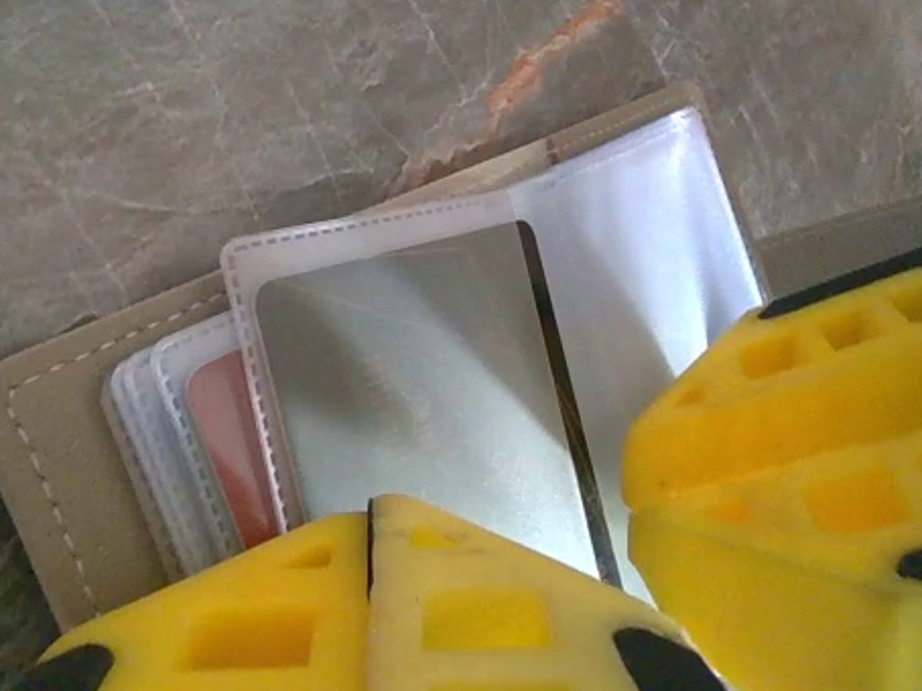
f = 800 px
<question>If the pale grey card @ <405, 389> and the red card @ <228, 440> traded places, would the pale grey card @ <405, 389> end up to the right or left of the red card @ <228, 440>?</question>
<answer>left</answer>
<question>Scanning the photo from right to left, which object comes up first: the red card @ <228, 440> or the pale grey card @ <405, 389>?</question>
<answer>the pale grey card</answer>
